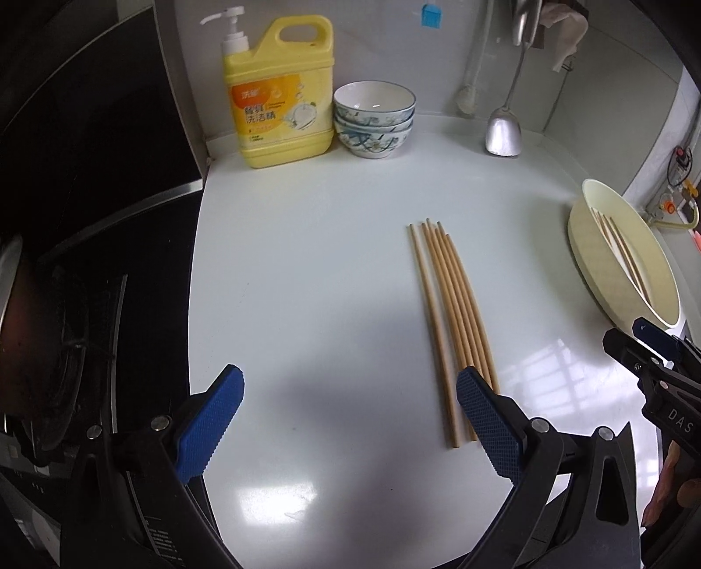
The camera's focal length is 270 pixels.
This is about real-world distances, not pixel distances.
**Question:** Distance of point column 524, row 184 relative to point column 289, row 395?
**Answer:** Around 489 mm.

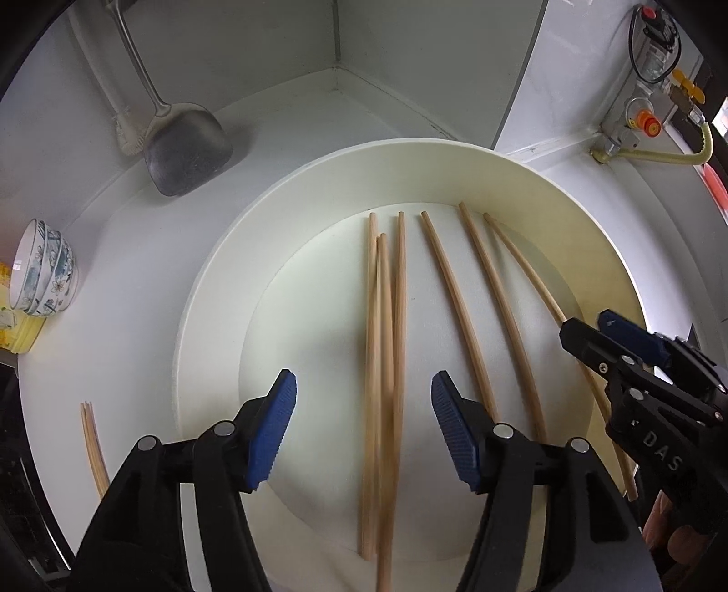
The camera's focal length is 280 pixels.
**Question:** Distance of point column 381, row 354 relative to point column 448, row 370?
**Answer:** Around 44 mm.

